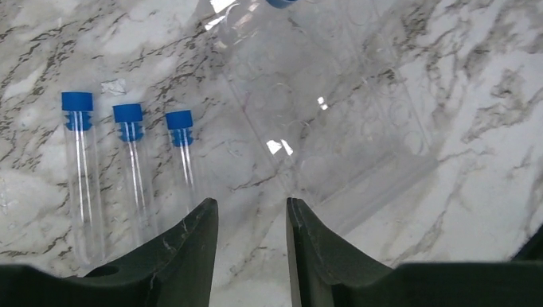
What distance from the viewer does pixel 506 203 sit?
266 mm

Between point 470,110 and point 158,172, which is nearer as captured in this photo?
point 158,172

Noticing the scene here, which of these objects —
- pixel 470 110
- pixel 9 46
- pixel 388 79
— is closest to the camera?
pixel 9 46

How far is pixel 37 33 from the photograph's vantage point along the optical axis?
5.99 inches

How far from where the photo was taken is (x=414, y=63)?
0.22 metres

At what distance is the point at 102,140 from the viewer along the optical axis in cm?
16.5

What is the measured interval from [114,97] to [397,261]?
204mm

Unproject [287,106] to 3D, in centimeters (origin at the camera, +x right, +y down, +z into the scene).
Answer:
(0.9, -2.6, 19.5)

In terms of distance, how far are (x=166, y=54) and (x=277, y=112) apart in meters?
0.07

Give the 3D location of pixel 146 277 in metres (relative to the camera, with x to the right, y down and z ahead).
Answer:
(-0.024, 0.024, 0.066)

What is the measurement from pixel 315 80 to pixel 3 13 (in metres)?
0.15

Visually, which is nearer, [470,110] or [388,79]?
[388,79]

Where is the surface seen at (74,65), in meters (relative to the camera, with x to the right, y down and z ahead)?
(-0.091, -0.040, 0.158)

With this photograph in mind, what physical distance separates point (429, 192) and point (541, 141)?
0.12 m

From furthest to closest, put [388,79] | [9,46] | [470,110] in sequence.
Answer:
[470,110] → [388,79] → [9,46]

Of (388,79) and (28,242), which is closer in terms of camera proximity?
(28,242)

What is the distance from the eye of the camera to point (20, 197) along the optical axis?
0.16m

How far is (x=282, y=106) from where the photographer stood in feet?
0.64

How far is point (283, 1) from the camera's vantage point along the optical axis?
10.7 centimetres

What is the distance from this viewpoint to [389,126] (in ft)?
0.72

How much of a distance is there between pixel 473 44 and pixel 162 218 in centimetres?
23.1

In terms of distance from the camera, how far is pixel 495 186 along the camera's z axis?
259 millimetres

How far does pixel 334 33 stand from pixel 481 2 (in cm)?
11.6
